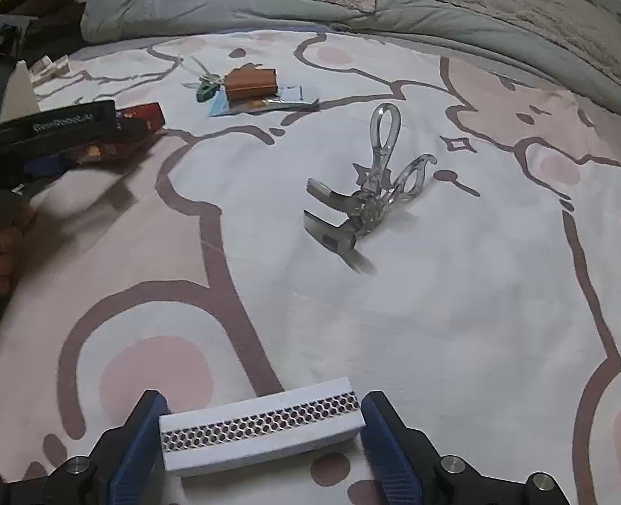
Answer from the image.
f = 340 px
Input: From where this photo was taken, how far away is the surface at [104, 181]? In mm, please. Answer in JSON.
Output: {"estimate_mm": 210}
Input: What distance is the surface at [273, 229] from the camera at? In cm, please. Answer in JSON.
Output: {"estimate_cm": 17.3}
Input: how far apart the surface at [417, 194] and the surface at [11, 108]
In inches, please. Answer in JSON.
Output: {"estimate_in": 15.7}
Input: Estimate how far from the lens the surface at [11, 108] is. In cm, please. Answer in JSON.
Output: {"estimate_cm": 23.7}
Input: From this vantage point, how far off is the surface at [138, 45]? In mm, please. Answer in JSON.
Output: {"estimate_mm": 622}
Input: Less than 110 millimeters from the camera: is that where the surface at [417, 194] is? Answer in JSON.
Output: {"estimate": false}
